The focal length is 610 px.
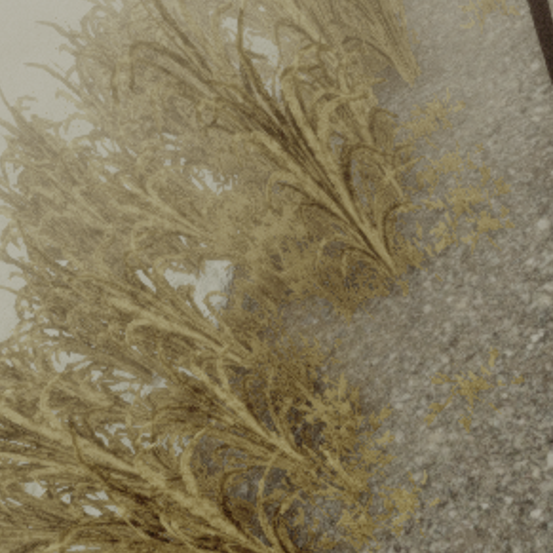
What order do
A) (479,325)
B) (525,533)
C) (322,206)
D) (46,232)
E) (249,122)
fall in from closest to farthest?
(525,533), (479,325), (322,206), (249,122), (46,232)

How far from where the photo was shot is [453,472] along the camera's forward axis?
3327 millimetres

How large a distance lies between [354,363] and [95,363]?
8.42ft

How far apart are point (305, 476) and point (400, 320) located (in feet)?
4.31

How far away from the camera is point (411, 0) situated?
708cm

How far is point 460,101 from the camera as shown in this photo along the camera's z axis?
535 cm

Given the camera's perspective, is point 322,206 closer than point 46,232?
Yes

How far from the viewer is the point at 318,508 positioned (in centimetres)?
377

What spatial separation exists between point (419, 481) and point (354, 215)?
1846 mm

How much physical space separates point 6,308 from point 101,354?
481cm

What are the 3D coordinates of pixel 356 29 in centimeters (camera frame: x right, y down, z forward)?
(77, -208, 586)

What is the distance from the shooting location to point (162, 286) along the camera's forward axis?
15.5 feet

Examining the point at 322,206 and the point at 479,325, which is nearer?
the point at 479,325

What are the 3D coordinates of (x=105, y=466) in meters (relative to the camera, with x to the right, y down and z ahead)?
(-1.12, 1.31, 4.26)

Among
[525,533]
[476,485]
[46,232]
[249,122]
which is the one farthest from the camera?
[46,232]

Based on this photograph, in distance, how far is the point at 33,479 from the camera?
13.6ft

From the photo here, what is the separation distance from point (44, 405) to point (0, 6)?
23.3 meters

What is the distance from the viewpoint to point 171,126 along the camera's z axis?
7548 millimetres

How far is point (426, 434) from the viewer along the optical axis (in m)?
3.61

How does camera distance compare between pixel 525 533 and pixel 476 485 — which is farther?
pixel 476 485

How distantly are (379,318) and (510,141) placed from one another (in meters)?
1.76

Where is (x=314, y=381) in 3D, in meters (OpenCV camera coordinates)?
(0.28, 0.75, 4.31)

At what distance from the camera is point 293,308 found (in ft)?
16.9
